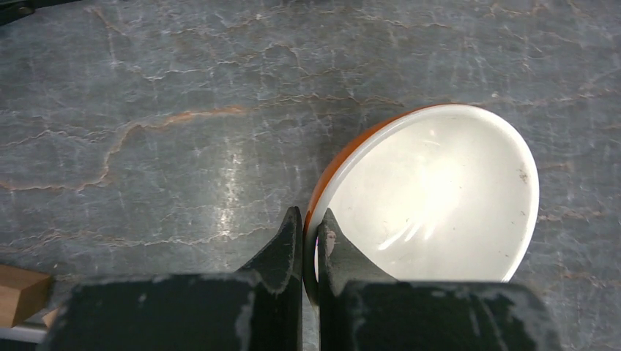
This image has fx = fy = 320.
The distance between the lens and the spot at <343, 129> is 21.9 centimeters.
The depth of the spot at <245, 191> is 21.6 centimeters.
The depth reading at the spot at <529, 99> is 22.8 centimeters.
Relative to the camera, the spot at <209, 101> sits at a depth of 21.2 centimeters.
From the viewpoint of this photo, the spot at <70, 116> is 20.6 centimeters away.
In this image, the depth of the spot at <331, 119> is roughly 21.8 centimeters.
